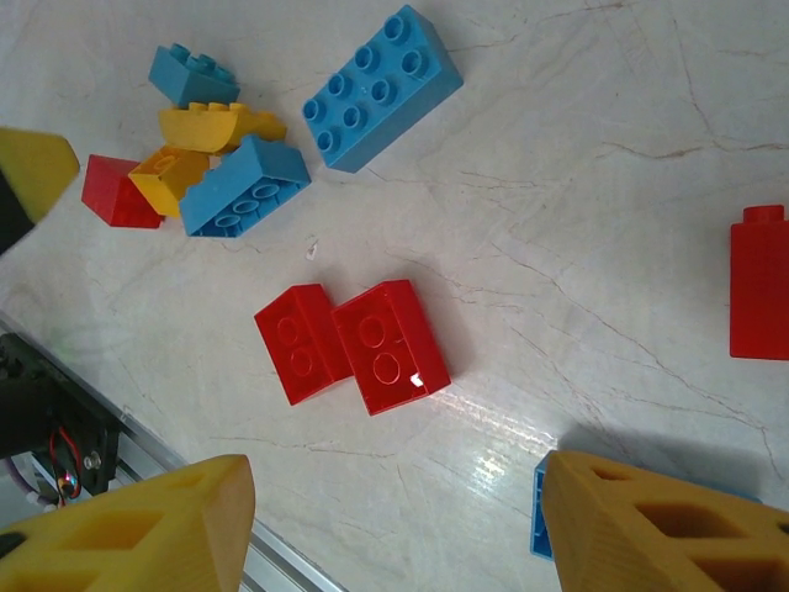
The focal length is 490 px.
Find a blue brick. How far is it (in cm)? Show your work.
Pixel: (398, 77)
Edge pixels: (315, 142), (439, 40)
Span in pixels = √((439 - 315)² + (142 - 40)²) = 161 px
Actual span ≈ 6.4 cm
Distance = focal length · actual span / span in pixels = 490 · 6.4 / 161 = 19.5 cm
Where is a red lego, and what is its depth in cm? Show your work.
Pixel: (760, 237)
Edge pixels: (759, 206), (759, 358)
Span in pixels = 358 - 206 = 152 px
Actual span ≈ 4.3 cm
Distance = focal length · actual span / span in pixels = 490 · 4.3 / 152 = 13.9 cm
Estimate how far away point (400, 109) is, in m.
0.188
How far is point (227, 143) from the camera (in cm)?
22.5
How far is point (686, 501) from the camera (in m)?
0.070
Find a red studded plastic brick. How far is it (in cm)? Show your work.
Pixel: (390, 345)
Edge pixels: (368, 291), (411, 400)
Span in pixels = √((411 - 368)² + (400 - 291)²) = 117 px
Actual span ≈ 4.7 cm
Distance = focal length · actual span / span in pixels = 490 · 4.7 / 117 = 19.7 cm
